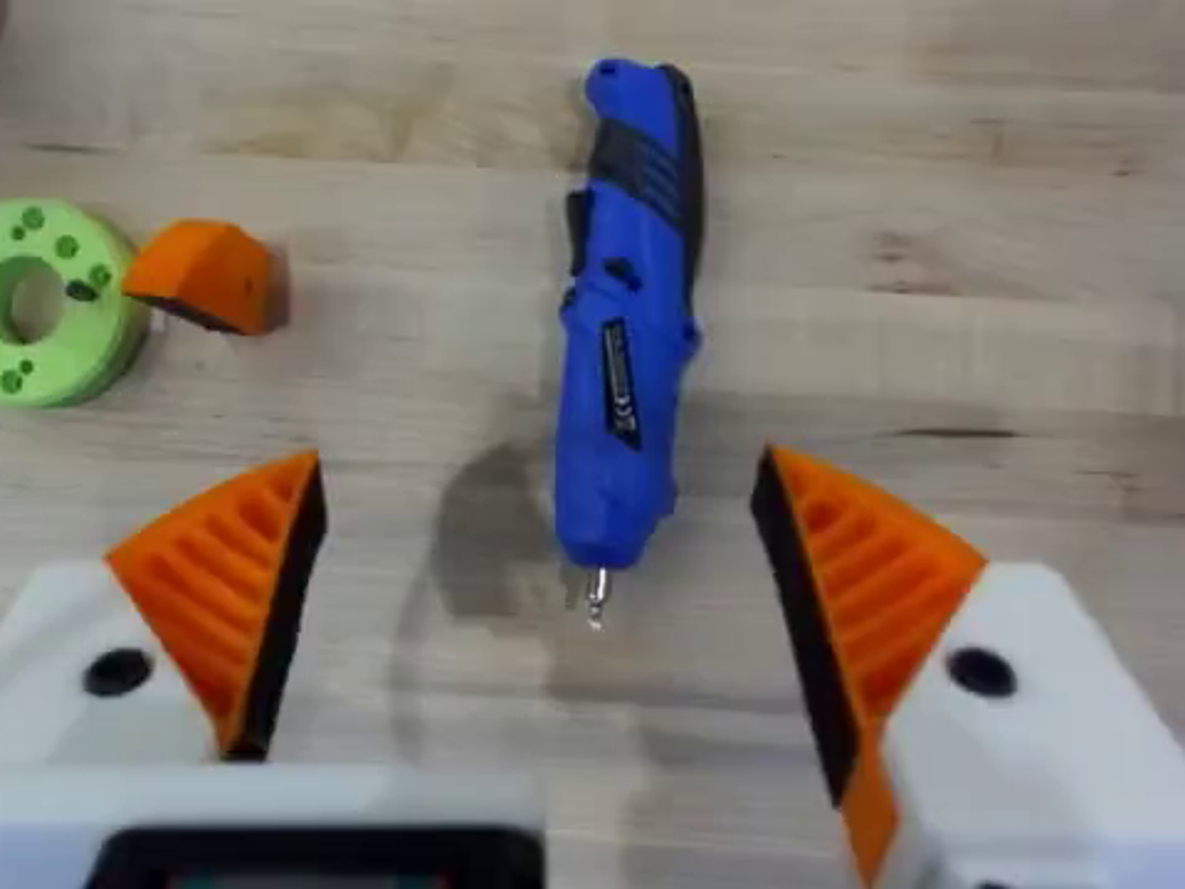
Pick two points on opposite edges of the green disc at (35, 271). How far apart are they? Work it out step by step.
True size ≈ 8.8 cm
Opposite edges: (35, 198), (35, 406)
Size in pixels = 406 - 198 = 208 px
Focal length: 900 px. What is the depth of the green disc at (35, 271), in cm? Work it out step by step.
Depth = focal length * true size / size in pixels = 900 * 8.8 / 208 = 38.1 cm
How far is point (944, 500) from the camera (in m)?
0.38
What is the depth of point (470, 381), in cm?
39.0
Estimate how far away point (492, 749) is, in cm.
38.3
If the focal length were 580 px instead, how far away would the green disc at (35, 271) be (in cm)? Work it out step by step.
Depth = focal length * true size / size in pixels = 580 * 8.8 / 208 = 24.5 cm
